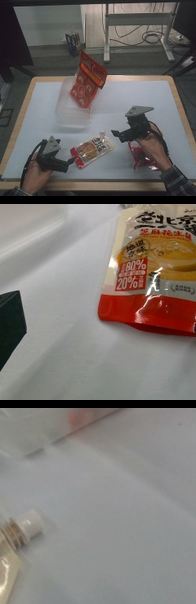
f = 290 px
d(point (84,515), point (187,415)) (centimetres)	15.9
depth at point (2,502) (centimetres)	21.9
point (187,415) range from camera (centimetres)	30.2
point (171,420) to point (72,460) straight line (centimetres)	11.1
